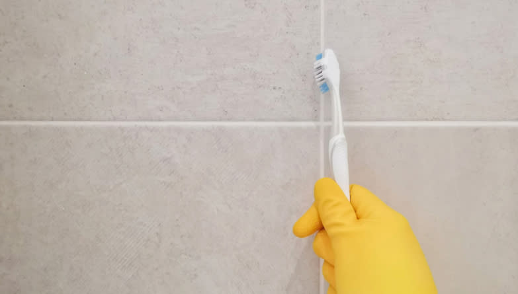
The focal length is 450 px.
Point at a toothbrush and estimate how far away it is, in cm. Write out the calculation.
Position in the image: (337, 135)
Endpoints: (324, 50), (348, 198)
Apparent span = sqrt((348 - 324)**2 + (198 - 50)**2) = 150 px
Physical span ~ 11.3 cm
Depth = focal length * physical span / apparent span = 450 * 11.3 / 150 = 33.9 cm
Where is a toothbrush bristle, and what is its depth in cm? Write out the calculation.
Position in the image: (320, 73)
Endpoints: (317, 54), (323, 93)
Apparent span = sqrt((323 - 317)**2 + (93 - 54)**2) = 39 px
Physical span ~ 3.0 cm
Depth = focal length * physical span / apparent span = 450 * 3.0 / 39 = 34.6 cm
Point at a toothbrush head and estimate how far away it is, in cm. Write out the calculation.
Position in the image: (327, 71)
Endpoints: (326, 49), (327, 91)
Apparent span = sqrt((327 - 326)**2 + (91 - 49)**2) = 42 px
Physical span ~ 3.2 cm
Depth = focal length * physical span / apparent span = 450 * 3.2 / 42 = 34.3 cm
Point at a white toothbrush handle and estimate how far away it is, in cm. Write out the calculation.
Position in the image: (340, 162)
Endpoints: (336, 135), (347, 199)
Apparent span = sqrt((347 - 336)**2 + (199 - 135)**2) = 65 px
Physical span ~ 4.8 cm
Depth = focal length * physical span / apparent span = 450 * 4.8 / 65 = 33.2 cm
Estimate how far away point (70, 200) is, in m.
0.361
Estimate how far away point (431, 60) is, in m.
0.356
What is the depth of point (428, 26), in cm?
35.5
